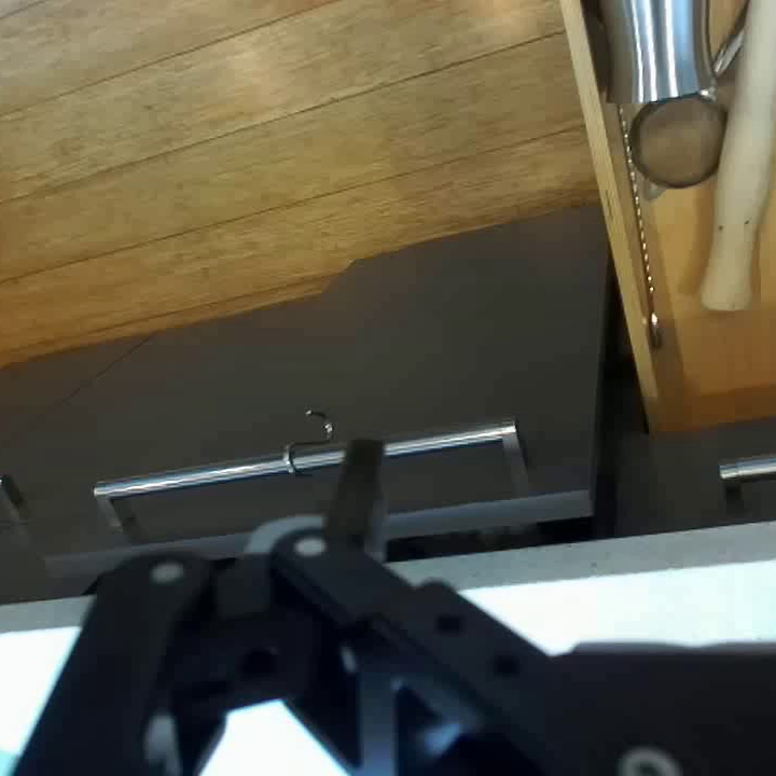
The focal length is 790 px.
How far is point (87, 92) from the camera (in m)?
1.112
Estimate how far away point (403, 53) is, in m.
1.016
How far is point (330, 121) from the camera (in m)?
1.067
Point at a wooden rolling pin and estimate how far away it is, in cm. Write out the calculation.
Pixel: (750, 161)
Edge pixels: (722, 150), (774, 159)
Apparent size = sqrt((774 - 722)^2 + (159 - 150)^2) = 53 px
Actual size ≈ 3.8 cm
Depth = focal length * actual size / apparent size = 790 * 3.8 / 53 = 56.6 cm
